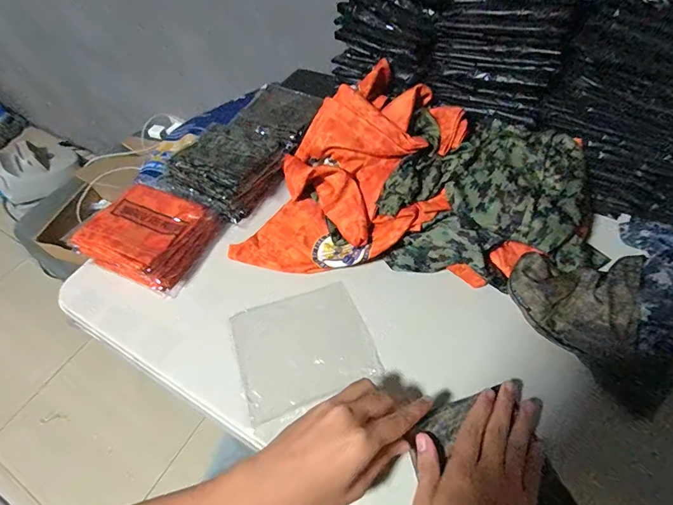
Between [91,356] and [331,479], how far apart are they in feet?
3.98

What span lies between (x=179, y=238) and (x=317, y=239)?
0.18 metres

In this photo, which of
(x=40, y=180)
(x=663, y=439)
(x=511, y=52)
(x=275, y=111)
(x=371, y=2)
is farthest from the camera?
(x=40, y=180)

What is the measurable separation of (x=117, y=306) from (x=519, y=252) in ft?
1.63

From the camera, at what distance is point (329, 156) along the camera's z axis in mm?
508

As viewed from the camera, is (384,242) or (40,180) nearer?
(384,242)

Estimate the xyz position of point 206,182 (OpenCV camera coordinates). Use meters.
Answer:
(-0.179, -0.096, 0.525)

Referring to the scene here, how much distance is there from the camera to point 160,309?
1.564ft

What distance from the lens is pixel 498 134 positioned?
0.48 metres

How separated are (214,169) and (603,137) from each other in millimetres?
481

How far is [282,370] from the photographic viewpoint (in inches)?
16.54

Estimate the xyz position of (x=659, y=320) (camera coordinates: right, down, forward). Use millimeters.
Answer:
(337, 71, 399)

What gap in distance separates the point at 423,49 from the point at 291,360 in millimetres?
417

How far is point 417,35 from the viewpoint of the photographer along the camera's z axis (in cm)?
48.2

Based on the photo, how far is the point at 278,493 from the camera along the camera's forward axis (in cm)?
30.0

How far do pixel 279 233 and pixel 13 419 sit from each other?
3.947 ft

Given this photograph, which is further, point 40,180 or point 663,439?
point 40,180

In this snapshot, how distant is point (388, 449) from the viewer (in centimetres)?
33.8

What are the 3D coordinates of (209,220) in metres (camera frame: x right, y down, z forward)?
(-0.168, -0.043, 0.507)

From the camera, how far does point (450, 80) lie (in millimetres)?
482

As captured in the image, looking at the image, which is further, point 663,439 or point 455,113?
point 455,113

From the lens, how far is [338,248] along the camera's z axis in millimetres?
510

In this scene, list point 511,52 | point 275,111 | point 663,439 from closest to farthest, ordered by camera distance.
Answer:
point 663,439 < point 511,52 < point 275,111
